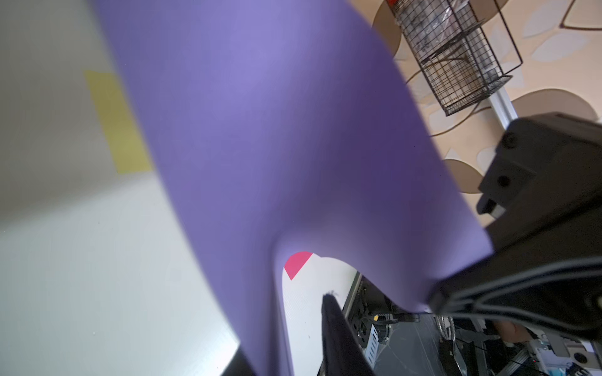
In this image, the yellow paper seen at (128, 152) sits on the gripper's left.
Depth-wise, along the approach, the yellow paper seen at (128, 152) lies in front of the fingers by 21.3 centimetres.
